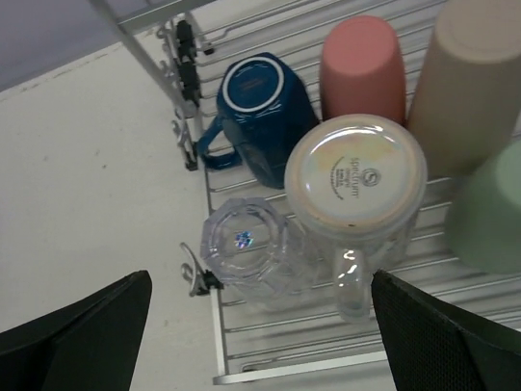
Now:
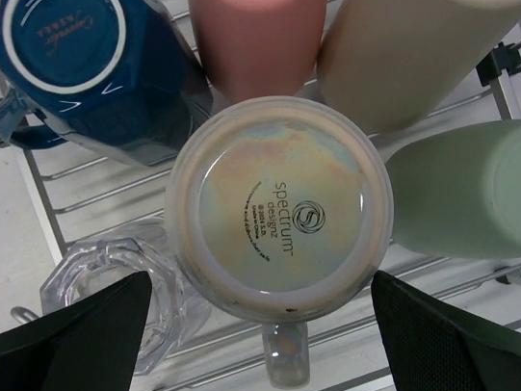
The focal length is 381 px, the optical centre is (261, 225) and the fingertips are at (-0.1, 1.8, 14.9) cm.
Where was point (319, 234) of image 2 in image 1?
[375, 187]
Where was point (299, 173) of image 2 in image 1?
[368, 153]
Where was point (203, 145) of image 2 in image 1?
[312, 136]
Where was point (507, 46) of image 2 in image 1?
out of view
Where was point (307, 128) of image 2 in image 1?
[376, 129]
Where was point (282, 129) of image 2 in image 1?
[360, 129]
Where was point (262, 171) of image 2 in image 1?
[345, 150]
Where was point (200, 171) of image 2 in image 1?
[309, 149]
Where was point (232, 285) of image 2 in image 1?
[317, 208]
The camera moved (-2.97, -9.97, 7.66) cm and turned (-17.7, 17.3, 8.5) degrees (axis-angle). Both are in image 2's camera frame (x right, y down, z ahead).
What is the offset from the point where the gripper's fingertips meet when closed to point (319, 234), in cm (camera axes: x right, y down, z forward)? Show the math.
In image 1: (375, 187)
Lens distortion: small
Corrected for the turn = (375, 187) rotated by (17.7, -17.3, -8.5) degrees = (245, 55)
Shift in y = 55 - 234 = -179 px
Pixels from centre = 55 - 225 = -170 px
Depth = (focal length × move down - pixels from centre × move ahead) / shift = (381 × (-9.97) - (-170) × 7.66) / (-179) = (-3798.57 - (-1302.2)) / (-179) = -2496.37 / (-179) = 13.9 cm
Right of the camera = (x - centre x) × depth / focal length = (319 - 261) × 13.9 / 381 = 2.1 cm
Down from the camera = (y - centre y) × depth / focal length = (234 - 225) × 13.9 / 381 = 0.3 cm
From the fingertips = (right, down, depth) - fingertips = (2.1, 0.3, 13.9) - (-0.1, 1.8, 14.9) = (2.2, -1.5, -1.0) cm
Would closing now pinch that exact spot? maybe
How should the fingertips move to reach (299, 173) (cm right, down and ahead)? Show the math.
In image 1: (368, 153)
Lens distortion: small
Corrected for the turn = (368, 153) rotated by (17.7, -17.3, -8.5) degrees = (233, 16)
Shift in y = 16 - 173 = -157 px
Pixels from centre = 16 - 225 = -209 px
Depth = (focal length × move down - pixels from centre × move ahead) / shift = (381 × (-9.97) - (-209) × 7.66) / (-157) = (-3798.57 - (-1600.94)) / (-157) = -2197.63 / (-157) = 14.0 cm
Right of the camera = (x - centre x) × depth / focal length = (299 - 261) × 14.0 / 381 = 1.4 cm
Down from the camera = (y - centre y) × depth / focal length = (173 - 225) × 14.0 / 381 = -1.9 cm
From the fingertips = (right, down, depth) - fingertips = (1.4, -1.9, 14.0) - (-0.1, 1.8, 14.9) = (1.5, -3.7, -0.9) cm
Would closing now pinch that exact spot? no
